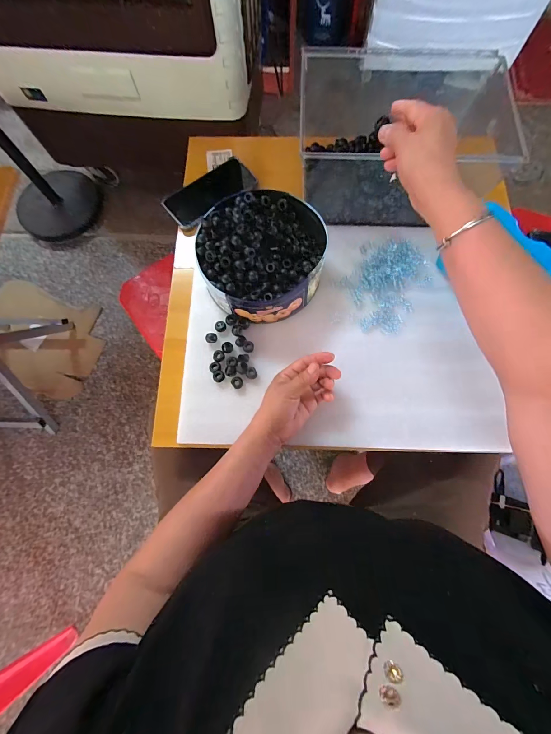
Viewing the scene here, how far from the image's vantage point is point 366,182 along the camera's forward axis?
0.49 m

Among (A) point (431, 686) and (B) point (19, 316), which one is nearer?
(A) point (431, 686)

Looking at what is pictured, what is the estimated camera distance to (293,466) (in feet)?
2.97

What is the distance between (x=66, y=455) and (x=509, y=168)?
1847mm

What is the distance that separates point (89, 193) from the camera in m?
1.10

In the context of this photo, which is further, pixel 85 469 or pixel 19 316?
pixel 19 316

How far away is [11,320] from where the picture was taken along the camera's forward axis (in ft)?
3.49

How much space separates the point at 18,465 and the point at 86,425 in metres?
0.23

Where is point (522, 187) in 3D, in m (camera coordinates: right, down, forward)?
(0.957, -0.695, 1.161)

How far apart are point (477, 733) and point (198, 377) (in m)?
0.41

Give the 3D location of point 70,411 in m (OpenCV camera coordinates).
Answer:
(-0.658, 0.142, 0.964)

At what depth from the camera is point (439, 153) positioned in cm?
29.3

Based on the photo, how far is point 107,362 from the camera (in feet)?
3.33

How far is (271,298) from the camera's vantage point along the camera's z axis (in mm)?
416

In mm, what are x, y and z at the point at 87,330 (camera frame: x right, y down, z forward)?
(-660, -130, 1056)

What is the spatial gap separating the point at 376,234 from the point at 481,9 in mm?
1504

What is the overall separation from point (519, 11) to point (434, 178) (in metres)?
1.57

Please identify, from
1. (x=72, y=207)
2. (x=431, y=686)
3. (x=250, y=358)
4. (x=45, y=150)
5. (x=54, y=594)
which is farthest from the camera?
(x=72, y=207)

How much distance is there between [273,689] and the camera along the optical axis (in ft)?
0.53

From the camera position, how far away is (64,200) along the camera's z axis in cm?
110.4

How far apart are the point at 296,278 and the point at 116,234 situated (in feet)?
3.35

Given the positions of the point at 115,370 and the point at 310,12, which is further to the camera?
the point at 310,12

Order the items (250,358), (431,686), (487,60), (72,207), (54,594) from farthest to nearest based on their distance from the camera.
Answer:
(487,60), (72,207), (54,594), (250,358), (431,686)
